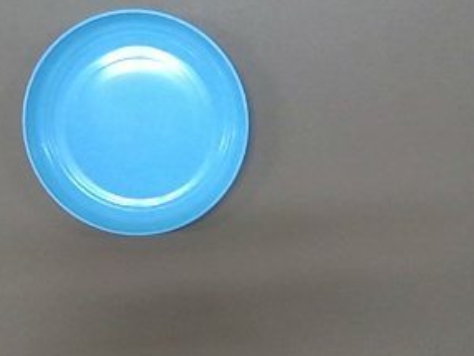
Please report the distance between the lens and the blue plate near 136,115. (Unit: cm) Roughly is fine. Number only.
58
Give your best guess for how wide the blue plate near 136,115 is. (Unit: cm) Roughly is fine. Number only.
20
